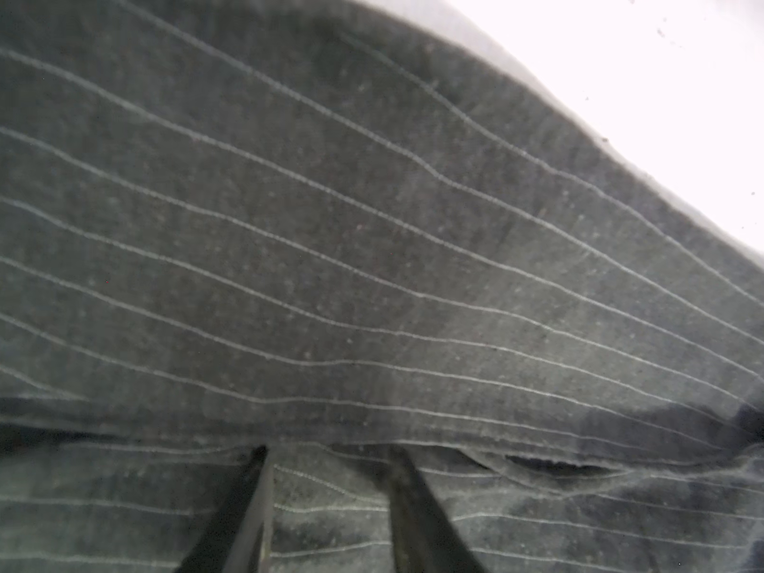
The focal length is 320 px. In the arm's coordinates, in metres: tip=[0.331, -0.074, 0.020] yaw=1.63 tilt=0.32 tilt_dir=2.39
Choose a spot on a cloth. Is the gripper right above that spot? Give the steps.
Cloth: pixel (241, 225)
Where the gripper would land: (329, 459)
Offset right in the image ≈ -0.021 m
Offset up in the image ≈ 0.066 m
Image right, in the arm's axes = (cos(yaw), sin(yaw)) = (cos(1.63), sin(1.63)) = (-0.059, 0.998)
Image up, in the arm's axes = (-sin(yaw), cos(yaw)) = (-0.998, -0.059)
Move = offset right * image right + offset up * image up = -0.021 * (-0.059, 0.998) + 0.066 * (-0.998, -0.059) = (-0.065, -0.025) m
New position = tip + move = (0.331, -0.074) + (-0.065, -0.025) = (0.266, -0.099) m
Distance to move = sqrt((-0.065)^2 + (-0.025)^2) = 0.070 m
Lined up (within 0.02 m)? 0.070 >= 0.02, so no
